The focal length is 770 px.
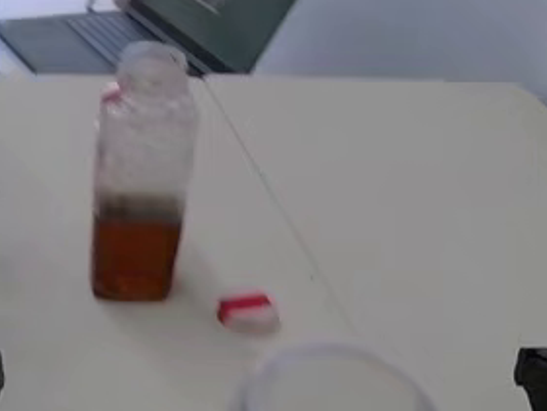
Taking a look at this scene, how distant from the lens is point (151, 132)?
43.0cm

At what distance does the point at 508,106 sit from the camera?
940 millimetres

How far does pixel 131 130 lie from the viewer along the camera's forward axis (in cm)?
42.6

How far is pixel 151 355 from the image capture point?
0.455m

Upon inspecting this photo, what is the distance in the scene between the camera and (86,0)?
1304mm

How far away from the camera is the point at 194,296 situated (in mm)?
512

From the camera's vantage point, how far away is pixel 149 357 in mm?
454

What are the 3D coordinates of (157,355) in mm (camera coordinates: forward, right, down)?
(456, -70, 91)

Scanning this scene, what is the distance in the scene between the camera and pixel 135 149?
0.434 m

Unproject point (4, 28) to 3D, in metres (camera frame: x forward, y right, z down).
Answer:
(1.140, -0.399, -0.262)

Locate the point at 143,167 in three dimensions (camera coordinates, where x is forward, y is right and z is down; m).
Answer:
(0.441, -0.075, -0.021)

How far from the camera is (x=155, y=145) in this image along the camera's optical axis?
17.15 inches

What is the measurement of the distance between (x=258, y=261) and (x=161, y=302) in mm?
93
